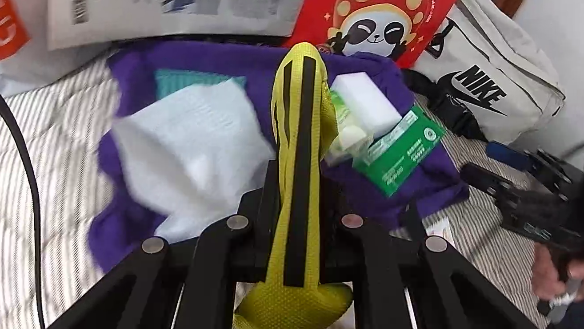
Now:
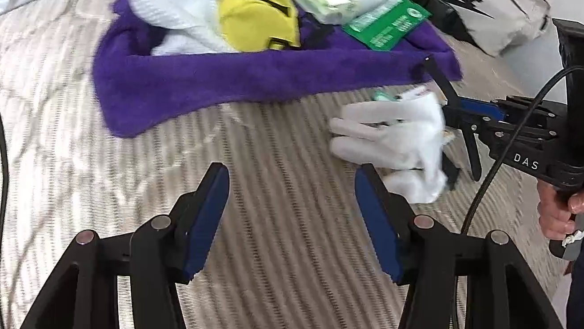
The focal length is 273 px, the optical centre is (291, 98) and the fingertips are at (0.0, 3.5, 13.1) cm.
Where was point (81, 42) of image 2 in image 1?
[71, 178]
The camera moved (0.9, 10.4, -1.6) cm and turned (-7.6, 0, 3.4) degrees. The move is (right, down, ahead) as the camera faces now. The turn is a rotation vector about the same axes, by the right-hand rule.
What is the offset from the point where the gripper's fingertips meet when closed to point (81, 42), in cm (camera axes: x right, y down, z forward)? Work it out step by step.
In image 1: (71, 178)
Lens distortion: too large to triangulate
Depth ≈ 18.8 cm
Right of the camera ≈ -18.9 cm
Down from the camera ≈ -5.0 cm
From the fingertips = (right, down, depth) - fingertips = (-18.9, -5.0, 18.8) - (0.0, 3.5, 13.1) = (-18.9, -8.5, 5.7) cm
Would the fingertips close on that exact spot? no
